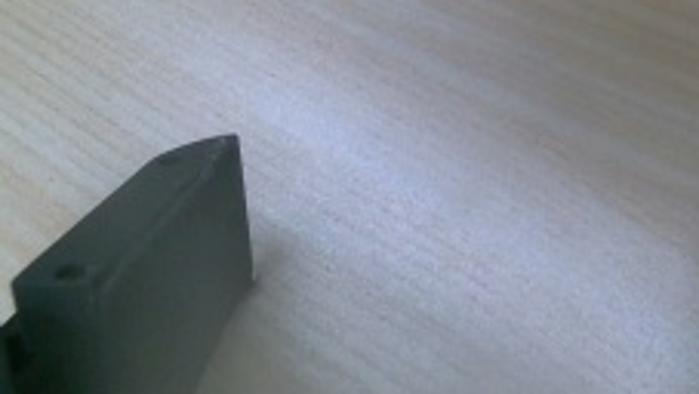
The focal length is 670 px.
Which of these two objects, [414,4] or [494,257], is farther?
[414,4]

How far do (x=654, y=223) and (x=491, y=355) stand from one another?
0.03 metres

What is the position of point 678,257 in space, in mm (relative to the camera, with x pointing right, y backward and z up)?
(51, -98, -9)

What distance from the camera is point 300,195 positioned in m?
0.11

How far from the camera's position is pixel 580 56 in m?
0.11

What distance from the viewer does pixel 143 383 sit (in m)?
0.07

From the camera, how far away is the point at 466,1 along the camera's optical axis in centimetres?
12.2

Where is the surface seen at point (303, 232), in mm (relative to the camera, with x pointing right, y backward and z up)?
(-7, -109, -5)

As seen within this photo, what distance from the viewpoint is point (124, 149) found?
119mm

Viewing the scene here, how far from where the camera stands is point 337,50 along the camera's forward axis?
0.12 meters

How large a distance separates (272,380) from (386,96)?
1.93 inches

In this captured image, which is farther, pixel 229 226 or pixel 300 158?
pixel 300 158

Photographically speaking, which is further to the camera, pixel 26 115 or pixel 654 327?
pixel 26 115

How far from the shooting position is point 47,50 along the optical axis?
0.13 meters

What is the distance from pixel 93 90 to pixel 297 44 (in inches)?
1.43

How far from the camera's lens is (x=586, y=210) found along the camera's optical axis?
0.10 m

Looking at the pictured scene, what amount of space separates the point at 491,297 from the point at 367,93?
4.1 cm

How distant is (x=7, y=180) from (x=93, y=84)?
0.069 feet

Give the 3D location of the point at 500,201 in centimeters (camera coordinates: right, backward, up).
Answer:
(2.4, -10.6, -0.1)

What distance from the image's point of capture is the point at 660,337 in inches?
3.72

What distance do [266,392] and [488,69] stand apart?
6.4cm
